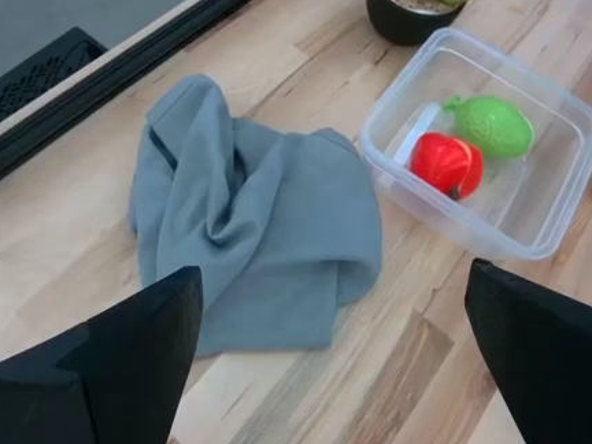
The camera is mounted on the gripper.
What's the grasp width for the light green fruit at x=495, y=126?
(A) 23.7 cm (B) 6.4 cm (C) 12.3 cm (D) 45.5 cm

B

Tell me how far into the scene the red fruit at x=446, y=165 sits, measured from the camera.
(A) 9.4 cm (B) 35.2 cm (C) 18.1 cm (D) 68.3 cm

B

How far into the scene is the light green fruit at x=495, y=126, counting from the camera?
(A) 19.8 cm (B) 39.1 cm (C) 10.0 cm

B

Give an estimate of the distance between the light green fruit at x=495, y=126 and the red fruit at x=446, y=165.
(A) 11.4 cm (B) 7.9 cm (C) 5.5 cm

B

